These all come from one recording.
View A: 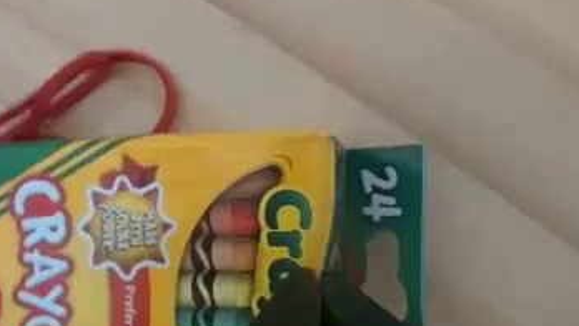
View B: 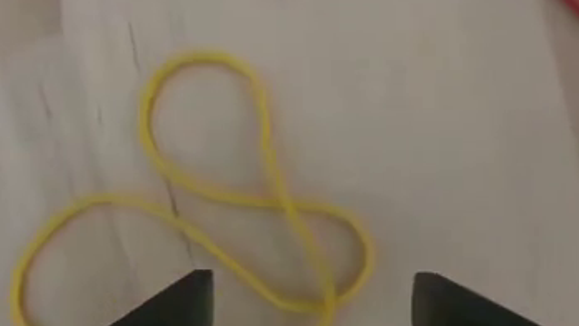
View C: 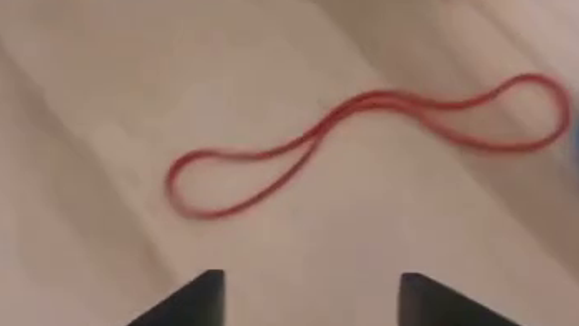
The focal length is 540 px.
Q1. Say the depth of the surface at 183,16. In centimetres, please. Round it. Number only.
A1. 23

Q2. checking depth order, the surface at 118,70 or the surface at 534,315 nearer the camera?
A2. surface at 534,315

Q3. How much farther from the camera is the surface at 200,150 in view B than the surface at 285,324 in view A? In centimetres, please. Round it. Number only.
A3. 5

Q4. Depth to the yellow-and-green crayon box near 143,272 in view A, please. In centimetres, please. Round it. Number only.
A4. 11

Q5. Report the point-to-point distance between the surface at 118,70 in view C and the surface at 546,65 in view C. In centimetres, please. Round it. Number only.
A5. 17

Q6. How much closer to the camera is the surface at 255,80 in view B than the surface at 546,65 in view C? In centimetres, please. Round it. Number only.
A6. 9

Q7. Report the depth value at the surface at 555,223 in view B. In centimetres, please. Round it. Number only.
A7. 13

